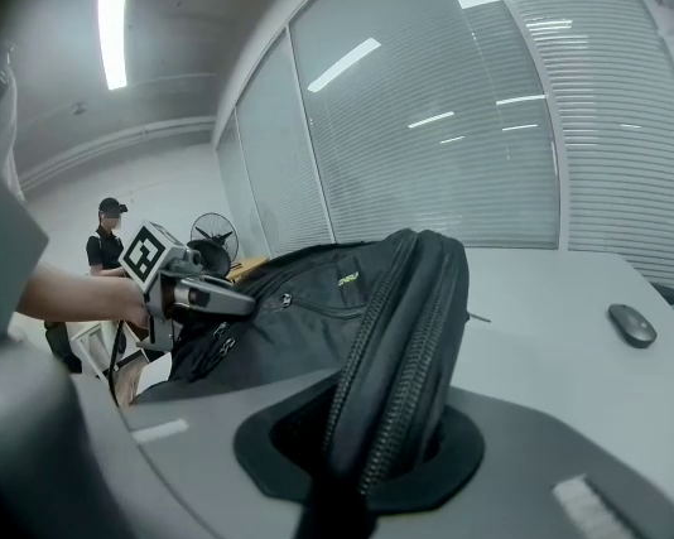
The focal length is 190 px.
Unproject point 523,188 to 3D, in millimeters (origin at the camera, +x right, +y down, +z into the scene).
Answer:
(564, -264, 403)

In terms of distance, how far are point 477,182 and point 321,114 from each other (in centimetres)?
87.0

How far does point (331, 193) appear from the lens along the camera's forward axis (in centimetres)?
104.4

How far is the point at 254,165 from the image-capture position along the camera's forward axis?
164.0cm

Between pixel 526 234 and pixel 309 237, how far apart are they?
4.021ft

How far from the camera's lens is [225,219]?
8.179 ft

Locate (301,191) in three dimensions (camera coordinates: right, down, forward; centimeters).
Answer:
(-24.8, -52.5, 124.1)

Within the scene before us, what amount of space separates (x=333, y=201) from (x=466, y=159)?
0.706 meters

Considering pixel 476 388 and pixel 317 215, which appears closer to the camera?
pixel 476 388

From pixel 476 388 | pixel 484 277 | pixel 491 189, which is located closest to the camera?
pixel 476 388

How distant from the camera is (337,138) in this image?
871 mm

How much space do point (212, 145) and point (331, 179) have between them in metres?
2.759

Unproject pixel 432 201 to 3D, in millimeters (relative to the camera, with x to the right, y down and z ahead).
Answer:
(359, -267, 654)

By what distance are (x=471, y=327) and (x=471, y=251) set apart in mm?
416

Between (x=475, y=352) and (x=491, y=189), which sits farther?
(x=491, y=189)

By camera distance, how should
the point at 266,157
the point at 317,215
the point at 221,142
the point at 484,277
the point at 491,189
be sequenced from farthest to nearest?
the point at 221,142
the point at 266,157
the point at 317,215
the point at 491,189
the point at 484,277

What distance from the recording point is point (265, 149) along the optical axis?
1.405m

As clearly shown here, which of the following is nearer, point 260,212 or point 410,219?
point 410,219

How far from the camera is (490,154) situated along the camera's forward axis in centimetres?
44.4

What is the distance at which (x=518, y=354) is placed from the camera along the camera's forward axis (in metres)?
0.162

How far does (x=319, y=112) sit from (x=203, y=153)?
2.645 meters

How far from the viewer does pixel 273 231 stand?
1780 mm

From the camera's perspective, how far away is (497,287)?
0.313 m
